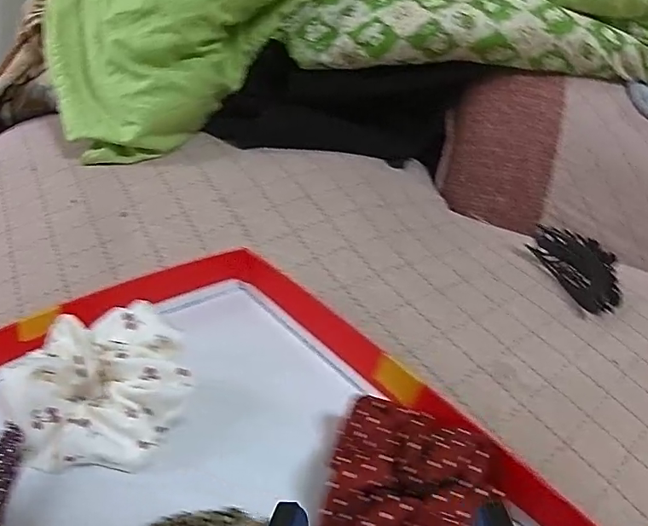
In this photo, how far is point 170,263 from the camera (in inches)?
13.99

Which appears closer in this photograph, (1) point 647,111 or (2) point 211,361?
(2) point 211,361

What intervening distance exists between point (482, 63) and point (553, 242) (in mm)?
216

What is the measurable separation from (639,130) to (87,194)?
1.788ft

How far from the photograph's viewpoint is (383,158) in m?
0.56

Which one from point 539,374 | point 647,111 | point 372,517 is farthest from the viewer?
point 647,111

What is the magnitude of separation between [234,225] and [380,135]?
0.23m

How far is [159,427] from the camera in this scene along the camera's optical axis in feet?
0.68

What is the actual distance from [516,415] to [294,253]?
195 mm

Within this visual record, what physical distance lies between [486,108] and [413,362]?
33.5 centimetres

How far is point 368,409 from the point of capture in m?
0.21

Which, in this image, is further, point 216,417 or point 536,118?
point 536,118

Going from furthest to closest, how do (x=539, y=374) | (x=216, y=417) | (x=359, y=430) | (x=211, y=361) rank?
(x=539, y=374) → (x=211, y=361) → (x=216, y=417) → (x=359, y=430)

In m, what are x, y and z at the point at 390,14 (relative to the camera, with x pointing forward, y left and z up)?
(0.490, -0.058, 0.257)

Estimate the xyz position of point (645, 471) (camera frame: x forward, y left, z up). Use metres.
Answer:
(0.244, -0.186, -0.115)

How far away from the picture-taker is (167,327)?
22.4 centimetres

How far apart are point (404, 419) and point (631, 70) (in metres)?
0.49

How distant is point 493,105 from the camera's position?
1.694 feet

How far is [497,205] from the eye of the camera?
528 millimetres

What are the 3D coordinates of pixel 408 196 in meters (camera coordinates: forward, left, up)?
(0.503, -0.080, 0.066)

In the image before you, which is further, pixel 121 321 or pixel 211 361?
pixel 211 361

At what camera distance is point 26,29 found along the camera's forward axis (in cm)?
51.3

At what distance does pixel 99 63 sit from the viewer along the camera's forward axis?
1.486 ft
